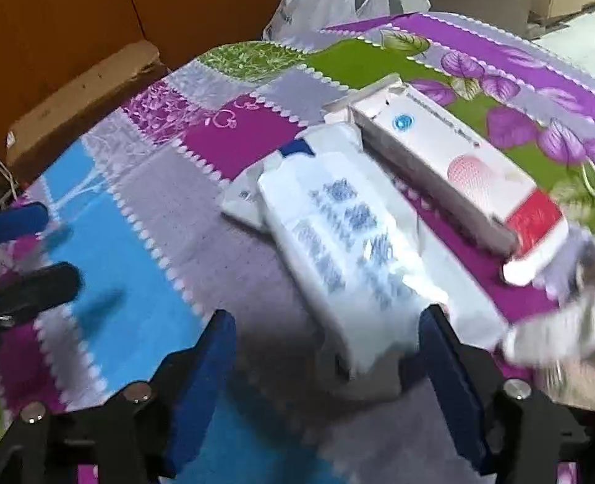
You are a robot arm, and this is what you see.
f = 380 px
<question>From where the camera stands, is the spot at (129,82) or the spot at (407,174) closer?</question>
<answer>spot at (407,174)</answer>
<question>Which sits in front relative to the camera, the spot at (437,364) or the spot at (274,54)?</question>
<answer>spot at (437,364)</answer>
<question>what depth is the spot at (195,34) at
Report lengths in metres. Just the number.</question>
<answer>0.711</answer>
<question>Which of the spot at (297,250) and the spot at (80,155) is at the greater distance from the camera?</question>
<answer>spot at (80,155)</answer>
